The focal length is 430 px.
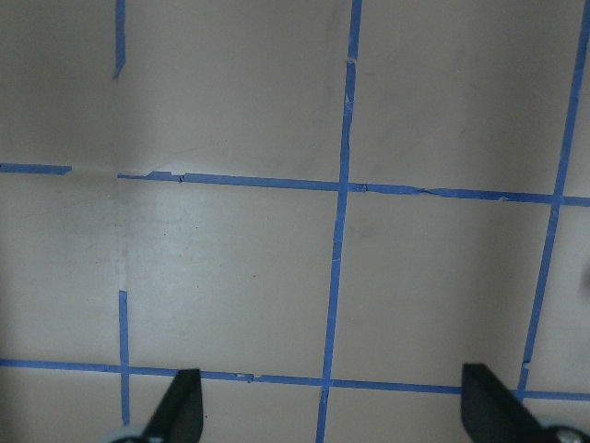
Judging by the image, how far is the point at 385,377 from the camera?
0.524m

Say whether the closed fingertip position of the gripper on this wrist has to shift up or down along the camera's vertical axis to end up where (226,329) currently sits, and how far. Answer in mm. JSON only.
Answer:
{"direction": "down", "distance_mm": 71}

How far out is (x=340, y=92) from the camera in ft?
1.503

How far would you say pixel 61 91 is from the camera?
0.462 meters

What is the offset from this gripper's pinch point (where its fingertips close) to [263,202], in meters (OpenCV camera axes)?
(-0.050, -0.079, 0.323)

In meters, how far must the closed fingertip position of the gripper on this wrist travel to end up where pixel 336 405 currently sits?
0.411

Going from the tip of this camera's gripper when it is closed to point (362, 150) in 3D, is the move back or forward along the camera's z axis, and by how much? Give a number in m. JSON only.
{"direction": "forward", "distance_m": 0.310}

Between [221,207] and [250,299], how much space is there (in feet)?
0.375

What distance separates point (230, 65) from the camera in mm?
454

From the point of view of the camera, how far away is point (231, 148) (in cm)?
47.1

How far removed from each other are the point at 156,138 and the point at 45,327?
26.8 centimetres

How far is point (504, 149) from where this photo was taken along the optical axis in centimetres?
46.8

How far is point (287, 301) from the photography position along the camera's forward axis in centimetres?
50.6

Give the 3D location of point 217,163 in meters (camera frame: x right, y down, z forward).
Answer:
(-0.088, -0.064, 0.475)

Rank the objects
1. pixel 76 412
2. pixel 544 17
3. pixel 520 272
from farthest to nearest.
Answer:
pixel 76 412, pixel 520 272, pixel 544 17

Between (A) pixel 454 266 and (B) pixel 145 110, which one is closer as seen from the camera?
(B) pixel 145 110

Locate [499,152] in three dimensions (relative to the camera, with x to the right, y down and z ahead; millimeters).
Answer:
(221, -75, 468)

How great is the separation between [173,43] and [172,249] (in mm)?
224

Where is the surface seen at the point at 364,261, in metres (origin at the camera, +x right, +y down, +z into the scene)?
(0.078, 0.046, 0.495)

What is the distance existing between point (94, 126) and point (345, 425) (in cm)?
46.1

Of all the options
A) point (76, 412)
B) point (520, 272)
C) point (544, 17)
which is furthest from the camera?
point (76, 412)

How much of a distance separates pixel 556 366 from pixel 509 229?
0.186 meters

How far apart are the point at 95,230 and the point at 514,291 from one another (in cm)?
49.1

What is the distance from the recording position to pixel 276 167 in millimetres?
475

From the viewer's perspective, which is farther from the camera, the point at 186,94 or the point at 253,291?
the point at 253,291

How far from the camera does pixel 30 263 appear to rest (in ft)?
1.642
